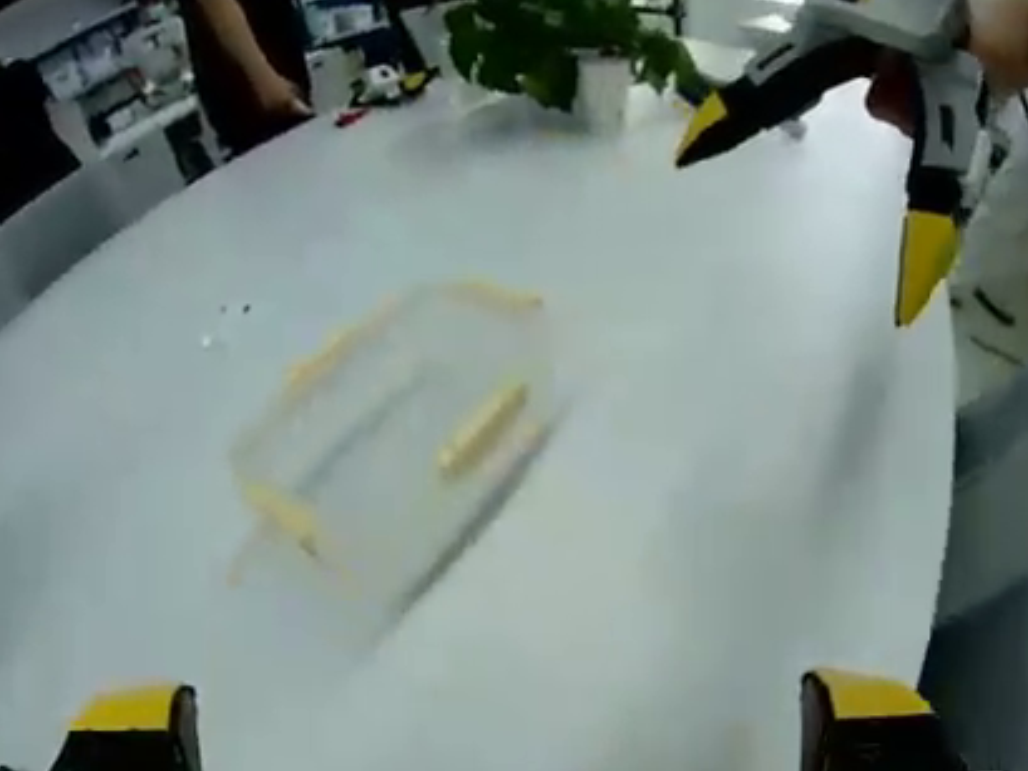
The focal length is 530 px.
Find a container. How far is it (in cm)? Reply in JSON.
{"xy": [395, 440], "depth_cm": 33.5}
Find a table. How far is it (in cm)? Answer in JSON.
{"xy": [689, 591], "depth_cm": 25.0}
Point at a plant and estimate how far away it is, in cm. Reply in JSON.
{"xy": [551, 18], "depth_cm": 52.7}
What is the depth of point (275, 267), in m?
0.513
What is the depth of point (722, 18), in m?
3.503
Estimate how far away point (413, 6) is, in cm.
107.6
